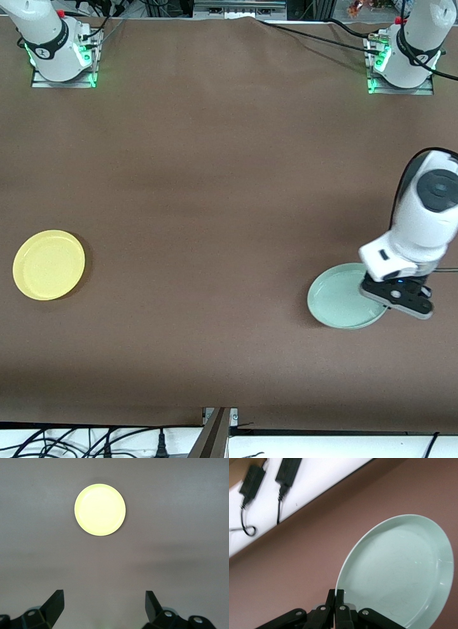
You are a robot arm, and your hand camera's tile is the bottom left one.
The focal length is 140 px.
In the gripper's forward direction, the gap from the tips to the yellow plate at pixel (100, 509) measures 368 millimeters.
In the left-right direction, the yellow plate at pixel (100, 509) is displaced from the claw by 40 millimeters left.
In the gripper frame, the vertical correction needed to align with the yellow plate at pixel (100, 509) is 147 millimeters up.
